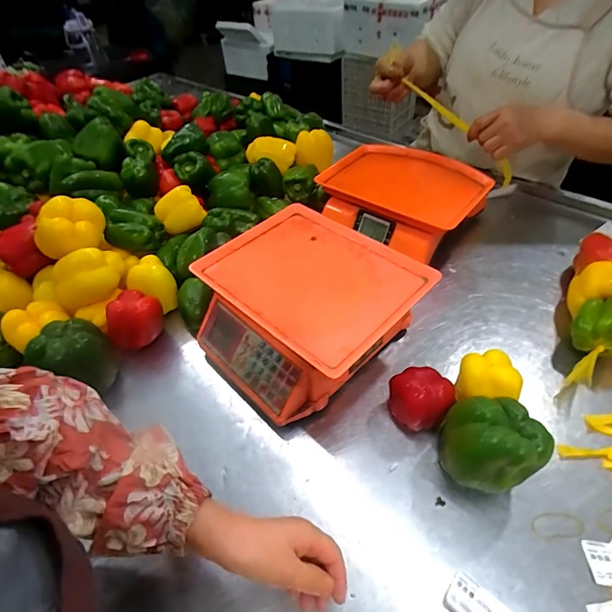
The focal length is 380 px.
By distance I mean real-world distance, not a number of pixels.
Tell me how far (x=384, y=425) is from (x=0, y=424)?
419 millimetres

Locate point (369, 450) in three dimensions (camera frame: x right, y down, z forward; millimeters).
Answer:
(83, 189, 502)

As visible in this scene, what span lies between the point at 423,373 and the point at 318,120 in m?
0.835

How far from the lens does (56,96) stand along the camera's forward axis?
3.578 ft

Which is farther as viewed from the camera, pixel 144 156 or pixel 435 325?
pixel 144 156

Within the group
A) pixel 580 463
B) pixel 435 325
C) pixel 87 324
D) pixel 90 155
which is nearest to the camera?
pixel 580 463

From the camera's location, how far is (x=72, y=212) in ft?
2.000

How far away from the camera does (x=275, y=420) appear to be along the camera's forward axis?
50.9 centimetres

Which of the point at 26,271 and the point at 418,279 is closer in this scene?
the point at 418,279

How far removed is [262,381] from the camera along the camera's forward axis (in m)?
0.528

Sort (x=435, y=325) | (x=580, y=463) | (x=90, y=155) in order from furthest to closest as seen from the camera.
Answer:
1. (x=90, y=155)
2. (x=435, y=325)
3. (x=580, y=463)

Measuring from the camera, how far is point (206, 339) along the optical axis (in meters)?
0.594

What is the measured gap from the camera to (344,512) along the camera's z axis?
45.6cm

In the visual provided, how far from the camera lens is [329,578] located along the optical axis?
346 millimetres

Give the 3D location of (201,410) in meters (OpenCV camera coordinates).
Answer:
(-0.152, 0.152, 0.554)

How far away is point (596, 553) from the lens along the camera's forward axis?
1.351 feet

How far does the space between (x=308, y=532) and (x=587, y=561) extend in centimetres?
30.9

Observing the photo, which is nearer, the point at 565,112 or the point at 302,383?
the point at 302,383

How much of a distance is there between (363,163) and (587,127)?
0.391 meters

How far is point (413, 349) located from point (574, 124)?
48.7 centimetres

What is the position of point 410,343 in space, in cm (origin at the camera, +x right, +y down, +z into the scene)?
(16.9, 6.0, 61.7)

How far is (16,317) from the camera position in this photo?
1.907 ft

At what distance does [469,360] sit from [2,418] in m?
0.479
